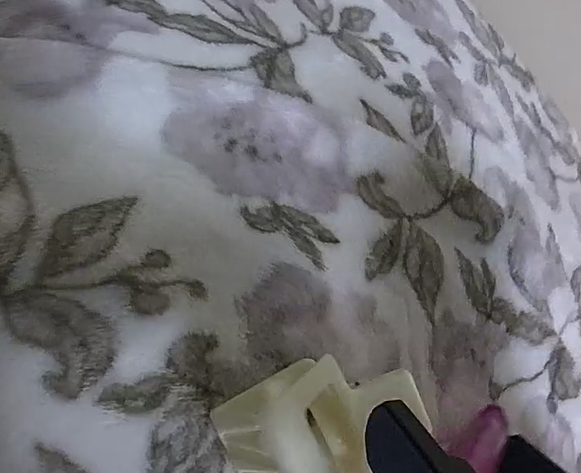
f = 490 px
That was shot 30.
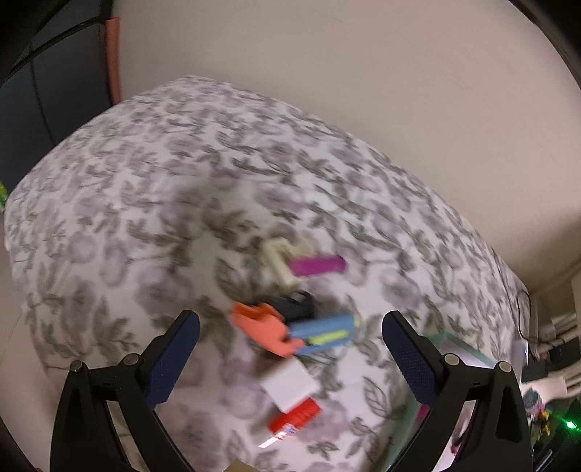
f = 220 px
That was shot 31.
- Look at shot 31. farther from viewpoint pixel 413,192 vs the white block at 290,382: Pixel 413,192.
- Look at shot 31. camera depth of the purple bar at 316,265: 23.7 cm.
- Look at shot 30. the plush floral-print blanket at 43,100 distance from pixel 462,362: 18.5 cm.
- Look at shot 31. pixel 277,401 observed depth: 16.2 cm.
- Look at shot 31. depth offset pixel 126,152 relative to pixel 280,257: 7.2 cm.
